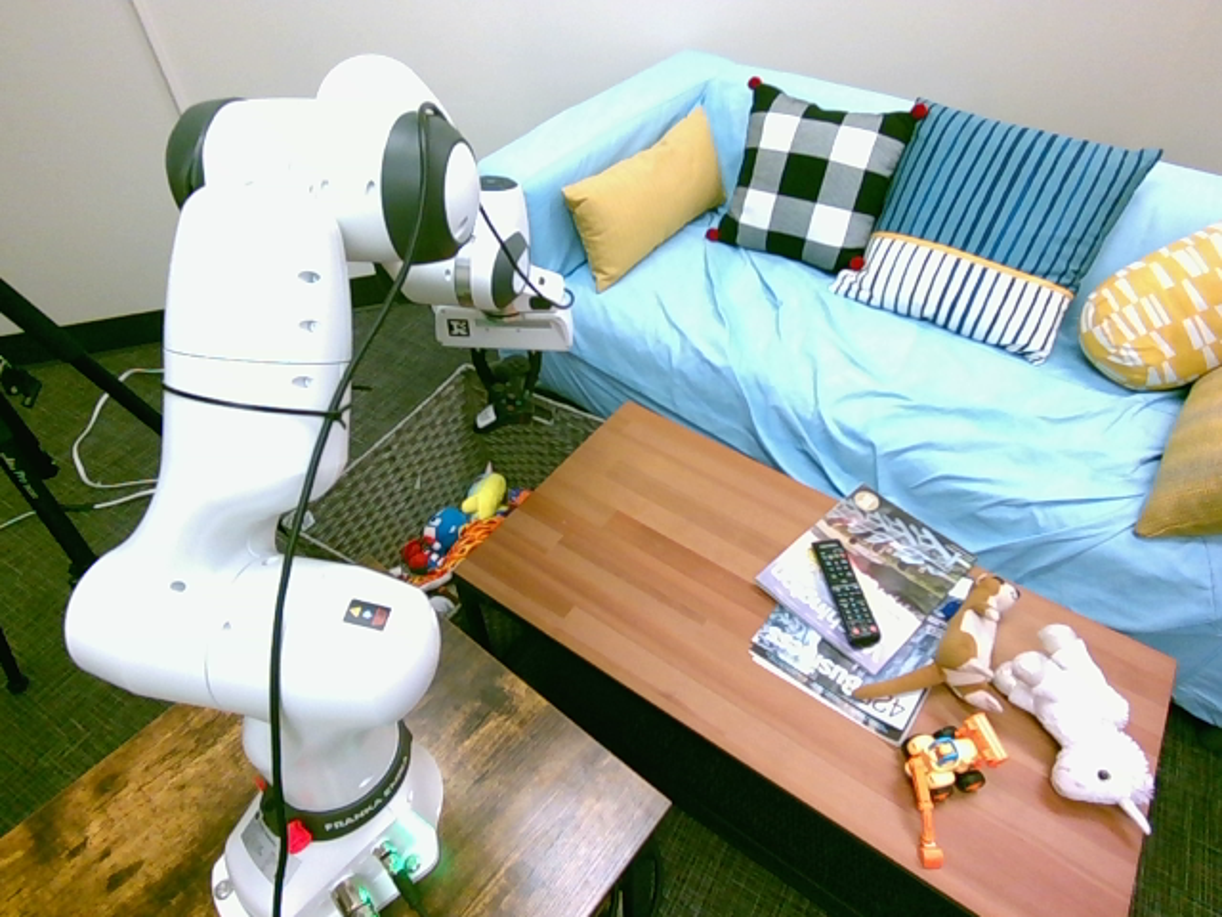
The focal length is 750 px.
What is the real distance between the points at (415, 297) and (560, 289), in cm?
22.1
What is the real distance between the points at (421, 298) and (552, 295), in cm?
19.5
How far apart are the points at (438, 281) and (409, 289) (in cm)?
3.8
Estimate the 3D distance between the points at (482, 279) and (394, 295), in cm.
11.5
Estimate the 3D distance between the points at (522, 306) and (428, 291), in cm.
16.0
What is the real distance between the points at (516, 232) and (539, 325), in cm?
17.7
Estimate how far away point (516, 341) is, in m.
1.11
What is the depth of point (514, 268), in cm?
91.0
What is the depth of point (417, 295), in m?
0.93
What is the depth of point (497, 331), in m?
1.10
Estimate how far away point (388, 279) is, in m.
0.90
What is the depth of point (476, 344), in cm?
111.7
